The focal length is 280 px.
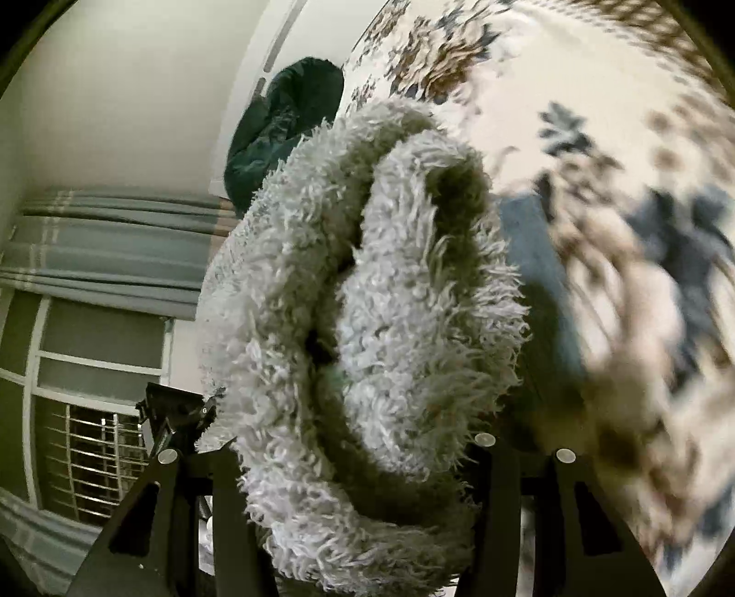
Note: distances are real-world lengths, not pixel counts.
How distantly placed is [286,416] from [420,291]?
0.144ft

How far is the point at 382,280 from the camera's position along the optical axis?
0.067 metres

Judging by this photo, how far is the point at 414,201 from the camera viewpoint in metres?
0.067

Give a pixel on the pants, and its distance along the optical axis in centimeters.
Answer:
(363, 322), 6.8 centimeters

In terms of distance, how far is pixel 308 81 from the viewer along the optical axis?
3.582 feet

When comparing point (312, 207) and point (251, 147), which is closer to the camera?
point (312, 207)

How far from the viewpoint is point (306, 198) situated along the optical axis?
69mm

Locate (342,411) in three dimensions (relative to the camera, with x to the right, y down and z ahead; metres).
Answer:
(-0.006, 0.025, 0.069)

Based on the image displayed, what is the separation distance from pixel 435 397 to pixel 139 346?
2.207 m

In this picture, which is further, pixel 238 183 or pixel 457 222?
pixel 238 183

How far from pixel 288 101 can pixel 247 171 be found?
0.480 m

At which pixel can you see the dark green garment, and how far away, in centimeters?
[285,133], 112.3 centimeters

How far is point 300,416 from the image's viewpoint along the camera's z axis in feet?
0.209

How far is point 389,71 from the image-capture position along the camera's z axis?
2.109 ft

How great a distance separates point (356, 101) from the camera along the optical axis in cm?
87.3

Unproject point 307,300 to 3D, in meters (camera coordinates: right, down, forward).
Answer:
(-0.015, -0.003, 0.072)

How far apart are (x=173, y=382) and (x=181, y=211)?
1337 millimetres

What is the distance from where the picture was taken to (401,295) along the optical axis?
0.217ft

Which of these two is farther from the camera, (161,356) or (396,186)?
(161,356)
